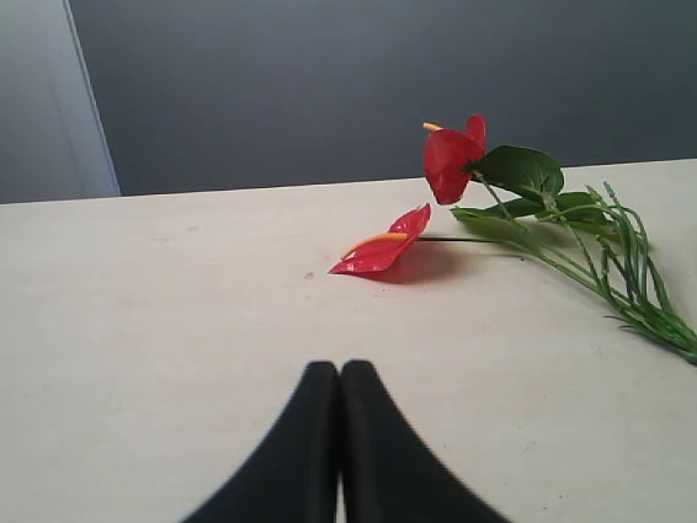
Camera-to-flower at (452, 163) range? That's 0.555 meters.
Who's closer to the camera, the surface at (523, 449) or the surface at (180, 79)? Should be the surface at (523, 449).
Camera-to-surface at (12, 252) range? Around 0.609 meters.
